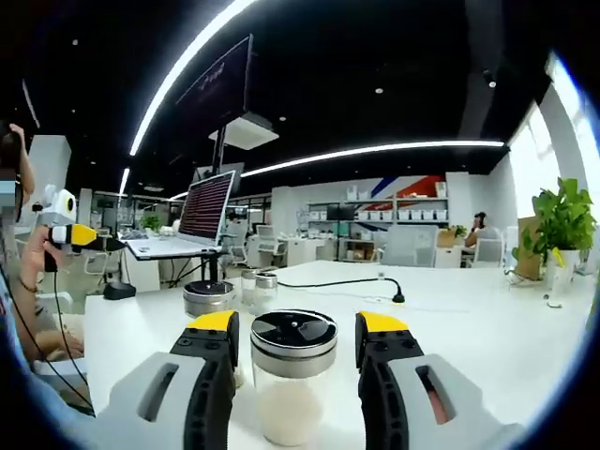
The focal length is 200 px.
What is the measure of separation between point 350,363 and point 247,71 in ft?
2.39

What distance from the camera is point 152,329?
23.8 cm

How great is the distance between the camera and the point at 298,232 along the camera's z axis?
549.6 cm

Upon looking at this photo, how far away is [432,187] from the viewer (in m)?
4.16

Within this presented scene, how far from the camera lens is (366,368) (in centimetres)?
6.2

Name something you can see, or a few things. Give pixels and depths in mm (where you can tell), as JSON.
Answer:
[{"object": "white worktop", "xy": [487, 328]}, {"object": "black-and-chrome cap", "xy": [292, 375], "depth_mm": 85}]

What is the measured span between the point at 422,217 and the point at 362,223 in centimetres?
169.1

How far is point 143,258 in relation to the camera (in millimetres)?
363

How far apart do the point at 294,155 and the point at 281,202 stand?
62.96 inches

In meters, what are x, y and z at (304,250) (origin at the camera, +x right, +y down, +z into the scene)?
(0.104, 0.484, 3.626)

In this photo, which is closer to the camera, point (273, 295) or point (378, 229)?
point (273, 295)

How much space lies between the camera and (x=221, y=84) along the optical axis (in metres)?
0.51

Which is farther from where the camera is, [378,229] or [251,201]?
[251,201]

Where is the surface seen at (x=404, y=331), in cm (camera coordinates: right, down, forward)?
(5.1, 5.1, 7.5)

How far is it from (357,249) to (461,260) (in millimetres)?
3231

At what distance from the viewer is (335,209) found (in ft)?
13.82

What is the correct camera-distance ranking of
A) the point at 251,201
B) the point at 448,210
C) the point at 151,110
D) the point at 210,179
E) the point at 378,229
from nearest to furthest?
the point at 210,179, the point at 151,110, the point at 448,210, the point at 378,229, the point at 251,201

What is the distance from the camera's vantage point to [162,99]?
5.711 ft
